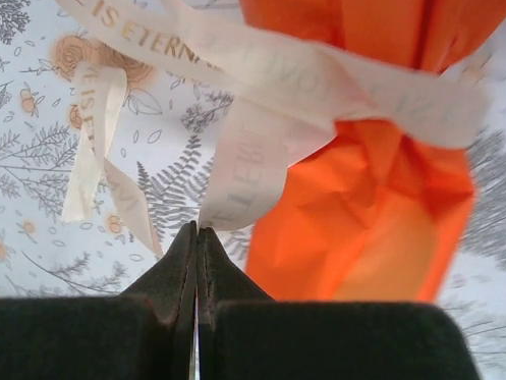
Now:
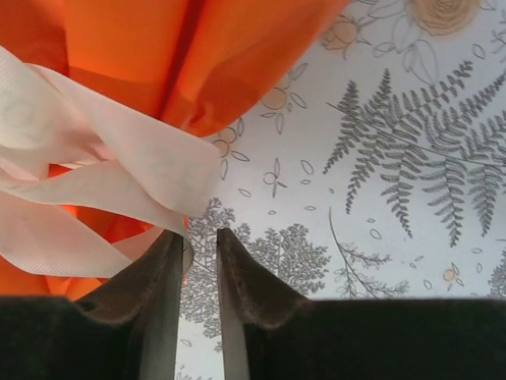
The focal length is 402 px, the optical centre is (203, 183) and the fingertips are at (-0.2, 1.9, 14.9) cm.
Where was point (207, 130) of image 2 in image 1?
[464, 53]
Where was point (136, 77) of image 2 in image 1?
[397, 22]
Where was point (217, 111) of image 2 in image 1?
[471, 31]
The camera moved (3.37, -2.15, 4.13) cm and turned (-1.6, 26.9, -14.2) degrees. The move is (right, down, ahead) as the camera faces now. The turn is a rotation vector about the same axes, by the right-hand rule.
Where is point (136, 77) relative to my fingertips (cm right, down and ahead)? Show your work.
Match in image 1: (397, 22)
Lens distortion: small
Corrected for the turn = (397, 22) rotated by (1.6, -26.9, 14.2) degrees = (228, 54)
Parallax in x = 228 - 136 = 92 px
Pixels from centre = 228 - 203 = 25 px
Depth = (focal length × move right - pixels from centre × move ahead) / parallax = (402 × 3.37 - 25 × 4.13) / 92 = (1354.74 - 103.25) / 92 = 1251.49 / 92 = 13.6 cm
Right of the camera = (x - centre x) × depth / focal length = (136 - 203) × 13.6 / 402 = -2.3 cm
Down from the camera = (y - centre y) × depth / focal length = (77 - 183) × 13.6 / 402 = -3.6 cm
Offset = (right, down, depth) - fingertips = (-2.3, -3.6, 13.6) - (-0.2, 1.9, 14.9) = (-2.1, -5.5, -1.3) cm
Would the fingertips close on that exact spot? no
